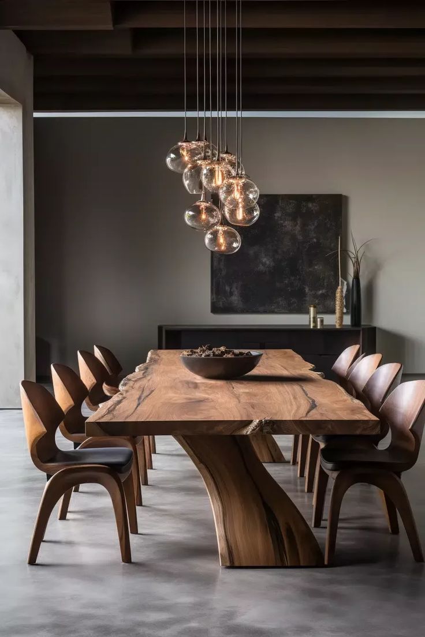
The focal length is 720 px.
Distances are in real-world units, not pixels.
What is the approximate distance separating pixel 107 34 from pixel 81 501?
454 cm

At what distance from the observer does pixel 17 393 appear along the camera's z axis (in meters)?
7.09

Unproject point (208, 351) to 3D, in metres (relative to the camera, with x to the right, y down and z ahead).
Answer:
(-0.02, 0.18, 3.96)

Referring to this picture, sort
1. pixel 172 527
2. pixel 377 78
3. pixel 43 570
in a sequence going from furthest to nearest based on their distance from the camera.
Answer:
pixel 377 78, pixel 172 527, pixel 43 570

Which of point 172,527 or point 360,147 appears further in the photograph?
point 360,147

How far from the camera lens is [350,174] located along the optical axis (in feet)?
28.9

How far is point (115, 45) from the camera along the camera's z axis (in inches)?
266

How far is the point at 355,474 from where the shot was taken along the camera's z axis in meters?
3.16

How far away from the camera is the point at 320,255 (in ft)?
28.9

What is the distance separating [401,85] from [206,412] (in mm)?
6344

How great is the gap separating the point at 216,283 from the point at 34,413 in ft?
19.1

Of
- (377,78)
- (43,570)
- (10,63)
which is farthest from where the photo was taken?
(377,78)

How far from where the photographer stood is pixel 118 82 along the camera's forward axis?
26.5ft

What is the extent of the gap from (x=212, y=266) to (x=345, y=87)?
2553 millimetres

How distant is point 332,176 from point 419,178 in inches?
41.6

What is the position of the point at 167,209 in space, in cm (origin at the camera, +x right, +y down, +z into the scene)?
(-55, -134, 887)

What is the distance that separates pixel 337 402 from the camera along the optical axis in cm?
306

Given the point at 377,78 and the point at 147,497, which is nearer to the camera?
the point at 147,497

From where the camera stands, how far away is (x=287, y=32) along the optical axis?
6.64m

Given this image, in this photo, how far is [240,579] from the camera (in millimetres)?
2943

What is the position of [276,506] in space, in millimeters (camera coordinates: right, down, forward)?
(286, 838, 3221)

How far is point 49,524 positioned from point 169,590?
1076 millimetres

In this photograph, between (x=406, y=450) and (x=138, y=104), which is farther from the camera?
(x=138, y=104)
